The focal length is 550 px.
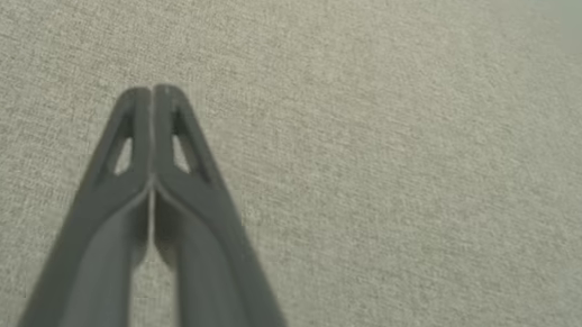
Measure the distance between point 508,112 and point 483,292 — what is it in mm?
120

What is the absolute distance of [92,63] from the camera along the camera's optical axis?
0.199 m

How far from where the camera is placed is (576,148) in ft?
1.103

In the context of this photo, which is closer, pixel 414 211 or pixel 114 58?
pixel 114 58

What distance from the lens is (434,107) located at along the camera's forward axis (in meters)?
0.294

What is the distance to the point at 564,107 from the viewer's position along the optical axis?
363 millimetres

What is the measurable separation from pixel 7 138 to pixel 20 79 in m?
0.026

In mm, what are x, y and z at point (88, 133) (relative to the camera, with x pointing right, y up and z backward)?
(-69, 10, -182)

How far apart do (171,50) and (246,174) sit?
63 mm

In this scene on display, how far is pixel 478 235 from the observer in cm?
25.5

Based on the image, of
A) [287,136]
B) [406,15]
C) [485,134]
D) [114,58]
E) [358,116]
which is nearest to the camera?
[114,58]

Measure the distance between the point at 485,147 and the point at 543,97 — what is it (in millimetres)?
86

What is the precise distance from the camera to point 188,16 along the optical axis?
0.243 metres

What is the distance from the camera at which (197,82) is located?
222 mm

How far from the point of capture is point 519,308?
0.245 metres

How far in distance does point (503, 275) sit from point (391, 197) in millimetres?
51

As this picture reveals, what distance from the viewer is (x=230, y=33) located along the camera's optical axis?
251 mm

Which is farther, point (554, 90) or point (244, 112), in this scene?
point (554, 90)

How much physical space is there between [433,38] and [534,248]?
0.423 ft

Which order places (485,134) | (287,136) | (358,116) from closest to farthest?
(287,136)
(358,116)
(485,134)

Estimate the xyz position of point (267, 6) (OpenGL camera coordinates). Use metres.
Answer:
(-0.010, 0.081, -0.279)

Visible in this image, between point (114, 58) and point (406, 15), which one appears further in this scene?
point (406, 15)

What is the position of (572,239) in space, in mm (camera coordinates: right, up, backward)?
(119, -31, -286)
